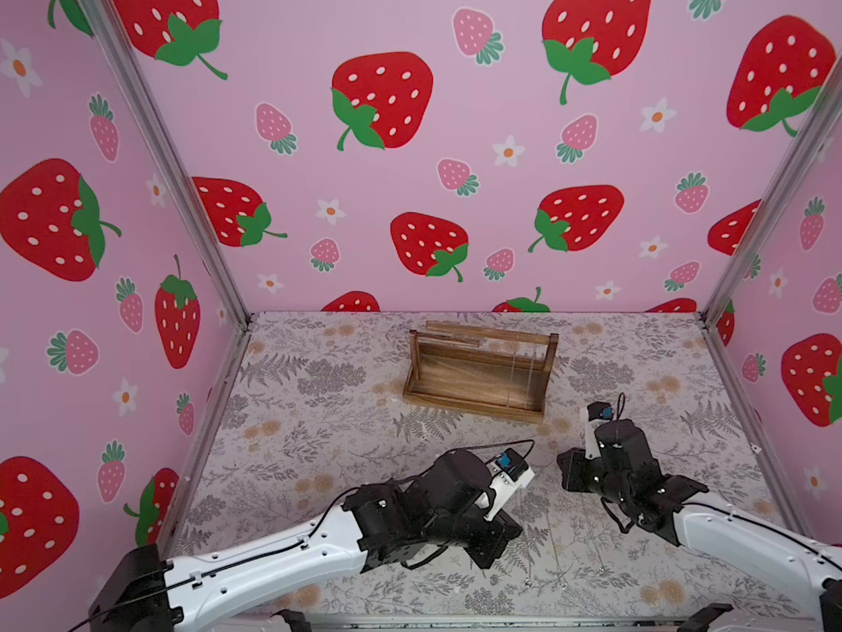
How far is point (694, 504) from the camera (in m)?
0.60
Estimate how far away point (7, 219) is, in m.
0.61
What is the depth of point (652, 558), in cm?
86.2
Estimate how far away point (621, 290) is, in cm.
123.4
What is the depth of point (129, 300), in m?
0.85
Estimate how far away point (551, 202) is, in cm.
104.4
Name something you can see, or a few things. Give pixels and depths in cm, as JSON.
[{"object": "wooden jewelry display stand", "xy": [455, 365], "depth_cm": 113.4}]
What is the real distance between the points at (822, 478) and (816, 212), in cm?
49.6
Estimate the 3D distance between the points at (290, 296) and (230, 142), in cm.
39.5
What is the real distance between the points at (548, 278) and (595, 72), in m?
0.45
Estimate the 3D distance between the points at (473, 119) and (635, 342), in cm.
63.2
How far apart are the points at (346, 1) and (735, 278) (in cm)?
98.6
